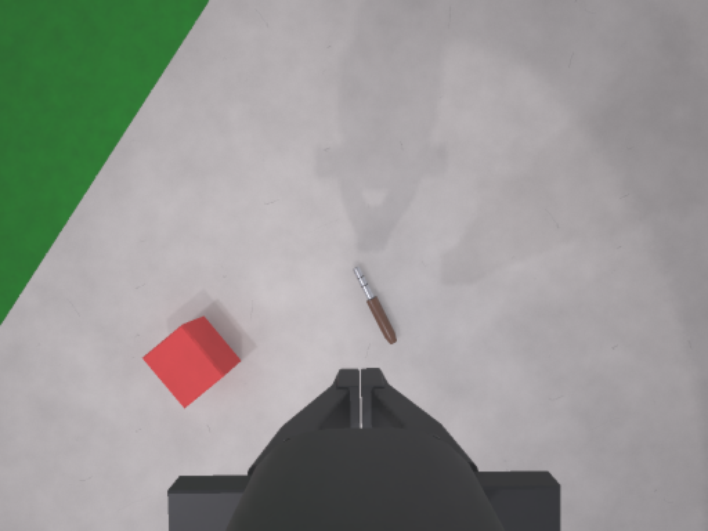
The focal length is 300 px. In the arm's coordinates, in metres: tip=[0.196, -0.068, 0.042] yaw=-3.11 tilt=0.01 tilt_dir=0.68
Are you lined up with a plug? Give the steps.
Plug: pixel (376, 309)
Where the gripper would land: (359, 332)
Gap right in the image ≈ 0.015 m
Gap up in the image ≈ 0.023 m
Image right, in the arm's axes = (cos(yaw), sin(yaw)) = (cos(-3.11), sin(-3.11)) = (-1.000, -0.032)
Image up, in the arm's axes = (-sin(yaw), cos(yaw)) = (0.032, -1.000)
Move = gap right · image right + gap up · image up = 0.015 · (-1.000, -0.032) + 0.023 · (0.032, -1.000) = (-0.014, -0.023) m
Goal = tip + move = (0.196, -0.068) + (-0.014, -0.023) = (0.182, -0.091) m
Length of the move = √((-0.014)² + (-0.023)²) = 0.027 m
Lined up (within 0.02 m)? 0.027 ≥ 0.02, so no
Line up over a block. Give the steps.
Block: pixel (191, 360)
Where the gripper would land: (359, 332)
Gap right in the image ≈ -0.128 m
Gap up in the image ≈ -0.010 m
Image right, in the arm's axes = (cos(yaw), sin(yaw)) = (cos(-3.11), sin(-3.11)) = (-1.000, -0.032)
Image up, in the arm's axes = (-sin(yaw), cos(yaw)) = (0.032, -1.000)
Move = gap right · image right + gap up · image up = -0.128 · (-1.000, -0.032) + (-0.010) · (0.032, -1.000) = (0.128, 0.014) m
Goal = tip + move = (0.196, -0.068) + (0.128, 0.014) = (0.324, -0.054) m
Length of the move = √(0.128² + 0.014²) = 0.129 m
Lined up already (within 0.02 m)? 0.129 ≥ 0.02, so no
